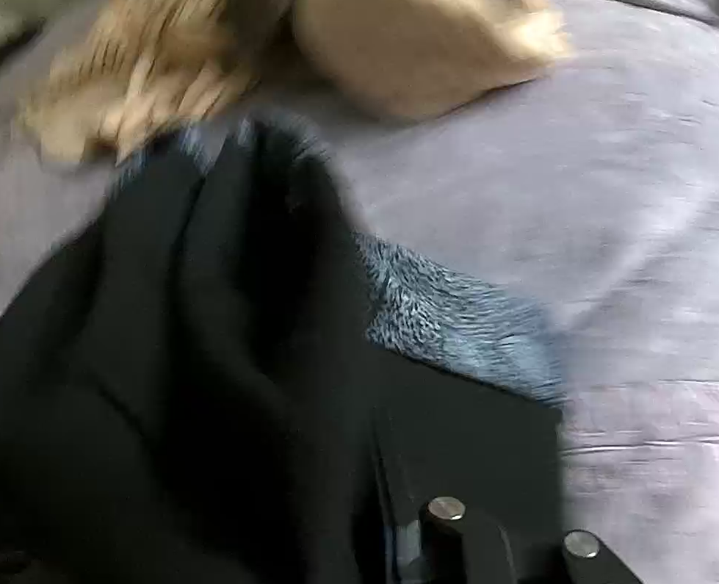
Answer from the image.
Q: Quick one: depth of pixel column 69, row 135 in inches? Leave out the unit.
A: 18.0
Q: Which sits further from the lens, pixel column 676, row 195 or pixel column 16, row 275?
A: pixel column 16, row 275
Q: Pixel column 440, row 162 — depth in inches? Leave out the unit.
A: 12.0
Q: Depth check: is pixel column 684, row 142 in front of pixel column 526, row 571 from the camera's point of view? True or false?
A: false
Q: Pixel column 676, row 195 from pixel column 651, row 125, distance in inches? Leave out the unit.
A: 3.0
Q: Please report the distance between the lens and pixel column 651, row 125. Answer in inches. Leave out the unit.
A: 11.5
Q: Pixel column 440, row 162 to pixel column 526, row 571, how far in inches? Leave out the unit.
A: 11.0
